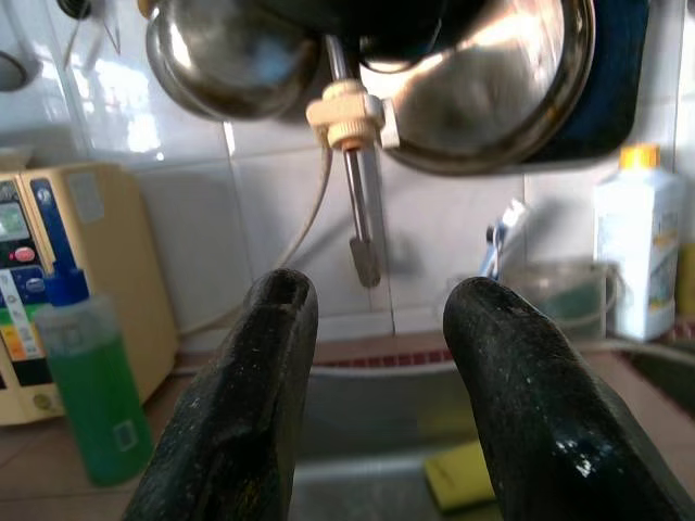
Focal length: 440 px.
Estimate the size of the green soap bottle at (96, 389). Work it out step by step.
True size ≈ 20.1 cm
Edge pixels: (60, 270), (124, 480)
Size in the image = √((124 - 60)² + (480 - 270)²) = 220 px
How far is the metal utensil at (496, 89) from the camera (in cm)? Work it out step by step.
True size ≈ 15.8 cm
Edge pixels: (466, 30), (530, 155)
Size in the image = √((530 - 466)² + (155 - 30)²) = 140 px
Distance from the camera = focal length · true size / size in the image = 440 · 15.8 / 140 = 49.7 cm
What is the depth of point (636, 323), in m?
0.521
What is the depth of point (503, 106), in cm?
46.9
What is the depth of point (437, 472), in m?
0.543
